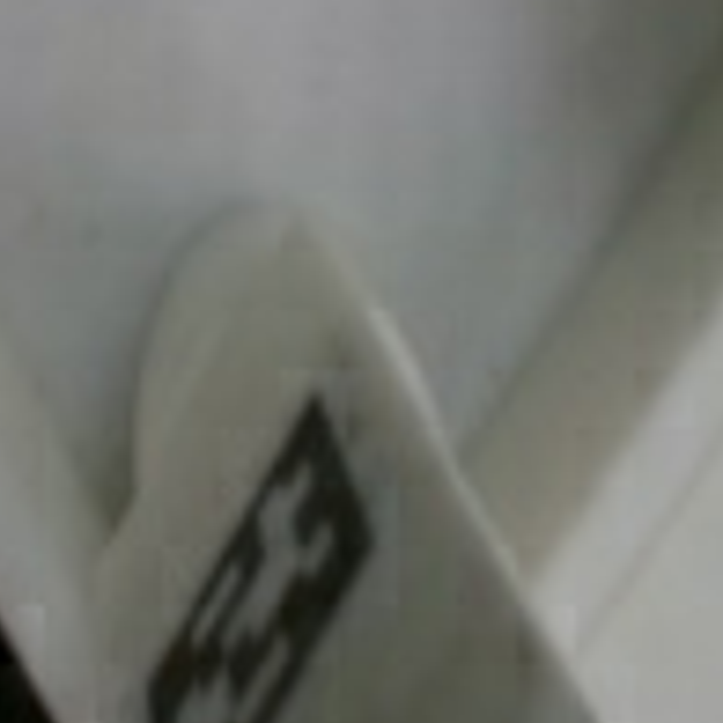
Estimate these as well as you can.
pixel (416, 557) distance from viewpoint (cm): 7.4
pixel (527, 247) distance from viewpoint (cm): 15.2
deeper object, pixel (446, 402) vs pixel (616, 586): pixel (446, 402)
